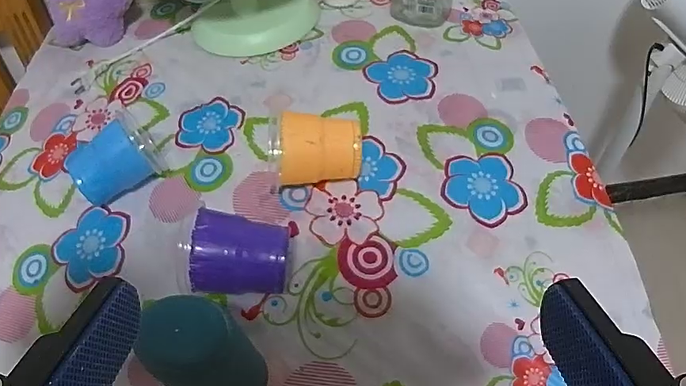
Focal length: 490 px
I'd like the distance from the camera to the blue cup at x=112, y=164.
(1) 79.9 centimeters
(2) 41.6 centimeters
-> (2)
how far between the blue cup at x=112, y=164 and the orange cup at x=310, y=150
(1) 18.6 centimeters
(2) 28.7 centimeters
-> (1)
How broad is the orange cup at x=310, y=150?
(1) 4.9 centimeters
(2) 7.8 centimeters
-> (2)
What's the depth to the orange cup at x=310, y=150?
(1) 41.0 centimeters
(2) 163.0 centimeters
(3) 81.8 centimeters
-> (1)
